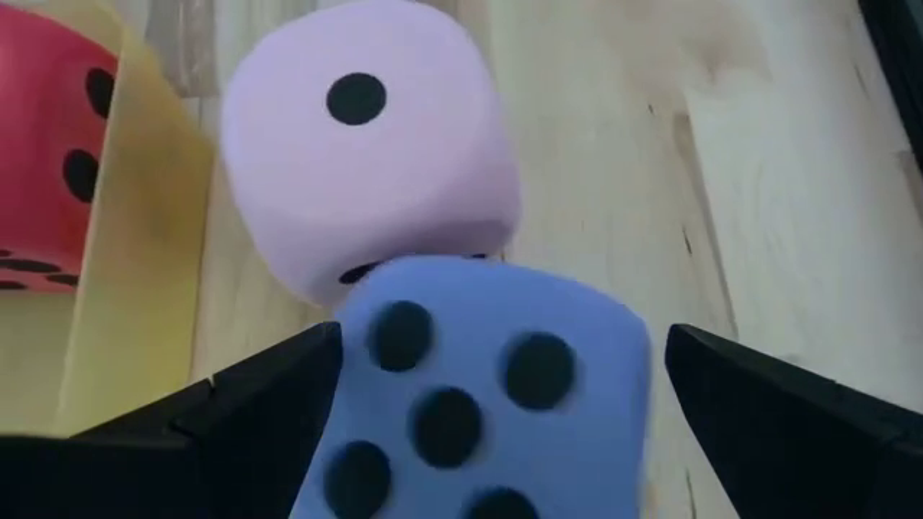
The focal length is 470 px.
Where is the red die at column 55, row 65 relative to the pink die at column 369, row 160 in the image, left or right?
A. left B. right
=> A. left
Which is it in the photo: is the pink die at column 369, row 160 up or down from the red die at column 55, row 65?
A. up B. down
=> B. down
